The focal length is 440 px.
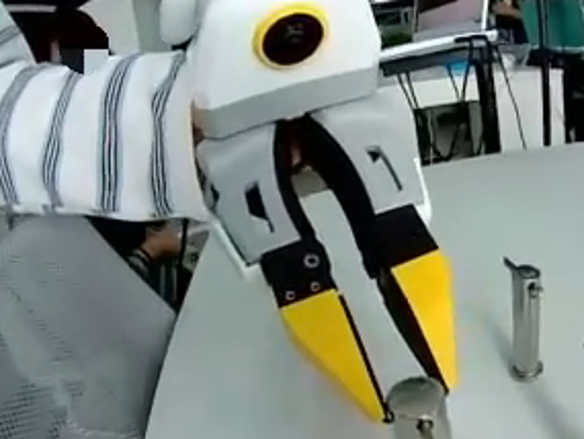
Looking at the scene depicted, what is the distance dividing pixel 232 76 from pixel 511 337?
0.20 meters

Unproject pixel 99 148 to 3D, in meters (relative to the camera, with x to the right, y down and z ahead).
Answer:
(-0.124, -0.050, 0.254)

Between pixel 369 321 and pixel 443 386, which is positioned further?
pixel 369 321

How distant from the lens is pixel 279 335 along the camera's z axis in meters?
0.30

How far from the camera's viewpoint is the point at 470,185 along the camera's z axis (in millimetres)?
466

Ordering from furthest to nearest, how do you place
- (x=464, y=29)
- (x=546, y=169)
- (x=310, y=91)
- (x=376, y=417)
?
(x=464, y=29)
(x=546, y=169)
(x=310, y=91)
(x=376, y=417)

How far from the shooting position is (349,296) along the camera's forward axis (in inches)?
12.50

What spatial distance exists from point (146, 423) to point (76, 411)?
0.195ft

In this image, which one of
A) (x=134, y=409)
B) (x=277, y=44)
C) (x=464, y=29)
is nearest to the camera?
(x=277, y=44)

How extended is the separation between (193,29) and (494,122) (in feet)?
2.57

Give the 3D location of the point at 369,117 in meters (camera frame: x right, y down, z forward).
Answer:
(0.031, -0.044, 0.183)

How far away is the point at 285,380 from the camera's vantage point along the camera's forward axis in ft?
0.82

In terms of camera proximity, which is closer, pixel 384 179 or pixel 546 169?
pixel 384 179

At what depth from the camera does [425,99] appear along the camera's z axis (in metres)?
1.89

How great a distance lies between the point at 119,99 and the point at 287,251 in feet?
0.56

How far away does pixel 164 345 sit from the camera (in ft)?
1.18

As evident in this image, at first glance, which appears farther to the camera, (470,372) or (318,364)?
(470,372)

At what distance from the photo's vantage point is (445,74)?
6.011 ft

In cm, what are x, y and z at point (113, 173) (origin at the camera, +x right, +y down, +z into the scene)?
(-11.3, -3.4, 25.5)

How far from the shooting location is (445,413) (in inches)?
4.76

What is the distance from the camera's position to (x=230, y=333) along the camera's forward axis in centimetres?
32.5

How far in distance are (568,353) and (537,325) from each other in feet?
0.15

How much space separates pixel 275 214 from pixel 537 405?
0.497ft
